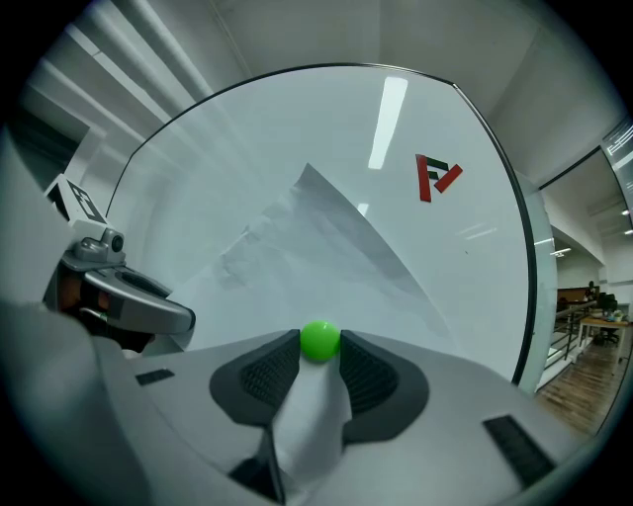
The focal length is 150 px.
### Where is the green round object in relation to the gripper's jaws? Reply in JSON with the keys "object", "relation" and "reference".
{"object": "green round object", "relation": "between", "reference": "gripper jaws"}

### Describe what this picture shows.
A gripper with dark jaws holds a small green round object by a sheet of white paper in front of a glossy white board that has red and black pieces on it.

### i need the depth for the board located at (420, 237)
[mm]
107

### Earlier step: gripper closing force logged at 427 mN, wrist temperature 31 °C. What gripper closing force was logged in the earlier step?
The logged gripper closing force was 427 mN.

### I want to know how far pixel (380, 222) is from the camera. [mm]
114

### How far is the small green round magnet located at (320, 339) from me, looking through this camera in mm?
108

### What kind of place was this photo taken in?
It was taken indoors, in what looks like an office or workspace with a large white board.

